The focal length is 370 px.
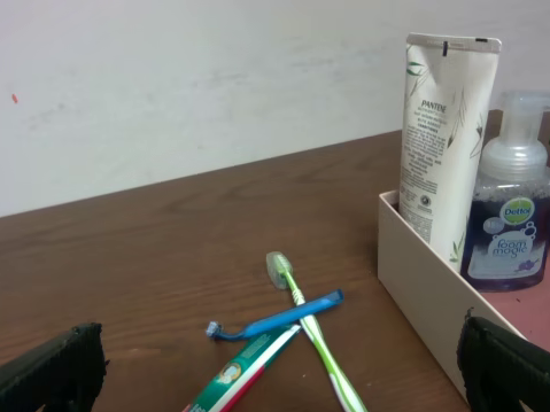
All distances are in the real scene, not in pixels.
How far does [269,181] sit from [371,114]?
0.229 meters

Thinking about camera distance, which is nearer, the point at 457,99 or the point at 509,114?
the point at 457,99

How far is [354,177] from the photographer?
542 millimetres

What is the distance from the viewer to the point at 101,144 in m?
0.568

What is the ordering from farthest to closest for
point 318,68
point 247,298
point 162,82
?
point 318,68 > point 162,82 > point 247,298

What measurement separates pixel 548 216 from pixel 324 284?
0.192 m

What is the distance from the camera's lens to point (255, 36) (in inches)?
21.45

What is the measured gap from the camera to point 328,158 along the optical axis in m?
0.608

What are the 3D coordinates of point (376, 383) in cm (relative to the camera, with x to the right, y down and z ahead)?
(7.3, 12.8, 26.7)

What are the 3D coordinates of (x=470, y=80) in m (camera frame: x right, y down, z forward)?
(0.112, -0.072, 0.214)

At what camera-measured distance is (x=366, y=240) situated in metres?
0.413

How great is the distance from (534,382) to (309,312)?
258mm

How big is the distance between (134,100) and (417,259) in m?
0.462

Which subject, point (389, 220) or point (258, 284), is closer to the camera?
point (389, 220)

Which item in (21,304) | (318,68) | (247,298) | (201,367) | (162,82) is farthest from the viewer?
(318,68)

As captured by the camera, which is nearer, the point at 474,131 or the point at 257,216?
the point at 474,131

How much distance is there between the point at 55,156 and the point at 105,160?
2.75 inches

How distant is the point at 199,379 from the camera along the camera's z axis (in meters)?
0.289

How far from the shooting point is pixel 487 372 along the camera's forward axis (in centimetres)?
7.3

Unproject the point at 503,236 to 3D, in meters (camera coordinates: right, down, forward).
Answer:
(0.180, 0.024, 0.292)

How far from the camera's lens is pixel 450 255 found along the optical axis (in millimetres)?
272

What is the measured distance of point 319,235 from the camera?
43.1cm

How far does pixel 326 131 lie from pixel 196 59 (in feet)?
0.794
